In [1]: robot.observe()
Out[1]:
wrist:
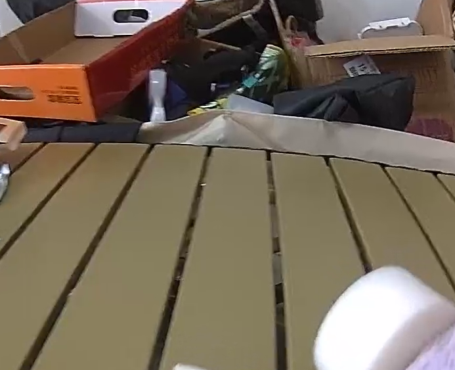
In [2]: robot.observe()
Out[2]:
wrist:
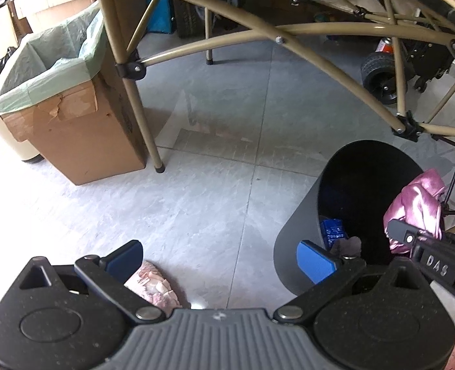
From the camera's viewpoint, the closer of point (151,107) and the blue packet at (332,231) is the blue packet at (332,231).
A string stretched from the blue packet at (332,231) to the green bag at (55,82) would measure 581 mm.
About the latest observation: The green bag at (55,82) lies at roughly 267 mm from the camera.
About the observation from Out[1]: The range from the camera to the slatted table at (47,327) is 236 mm.
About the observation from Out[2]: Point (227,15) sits 192 mm from the camera.
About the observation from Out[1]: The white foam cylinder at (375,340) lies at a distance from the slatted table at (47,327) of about 166 mm.
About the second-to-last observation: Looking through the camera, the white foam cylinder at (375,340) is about 169 mm away.
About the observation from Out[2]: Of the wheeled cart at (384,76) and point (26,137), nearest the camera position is point (26,137).
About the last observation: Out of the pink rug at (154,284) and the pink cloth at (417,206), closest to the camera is the pink cloth.
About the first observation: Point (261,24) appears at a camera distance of 835 mm.
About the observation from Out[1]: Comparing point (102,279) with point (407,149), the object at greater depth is point (407,149).
